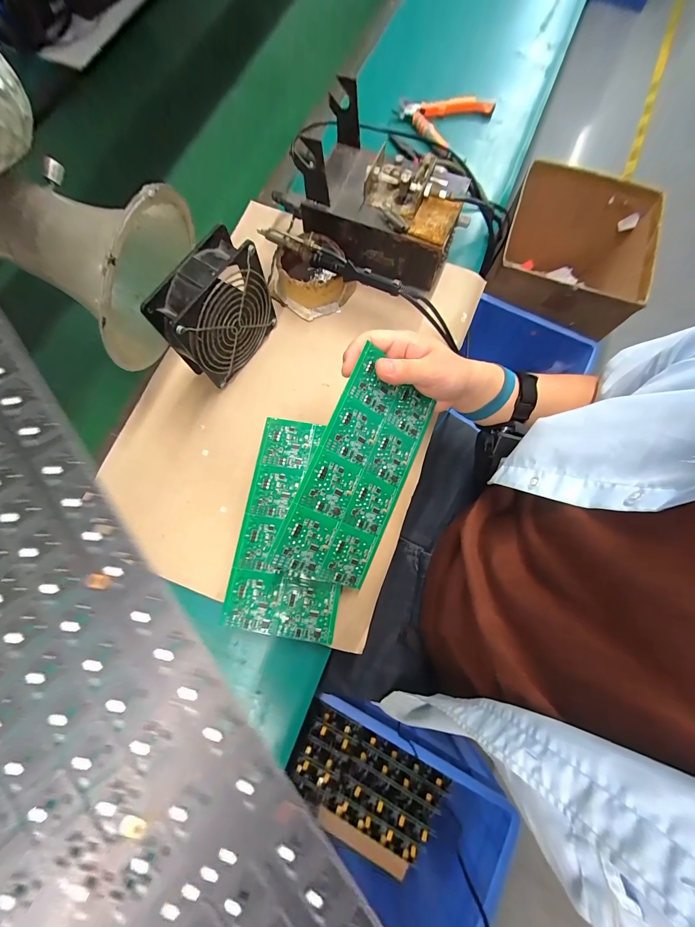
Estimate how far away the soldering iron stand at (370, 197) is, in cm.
40.0
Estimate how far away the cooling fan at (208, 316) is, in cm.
35.4
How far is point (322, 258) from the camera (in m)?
0.375
